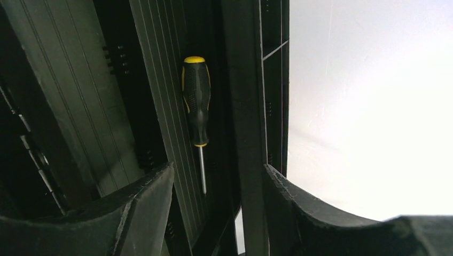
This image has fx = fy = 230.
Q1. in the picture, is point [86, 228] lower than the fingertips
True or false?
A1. True.

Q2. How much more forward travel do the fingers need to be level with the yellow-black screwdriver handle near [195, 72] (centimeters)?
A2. Roughly 8.4 centimeters ahead of the tips.

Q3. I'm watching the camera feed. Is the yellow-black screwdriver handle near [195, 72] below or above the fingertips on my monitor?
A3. The yellow-black screwdriver handle near [195, 72] appears above the fingertips in the picture.

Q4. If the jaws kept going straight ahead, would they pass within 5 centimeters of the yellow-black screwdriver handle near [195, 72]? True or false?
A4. true

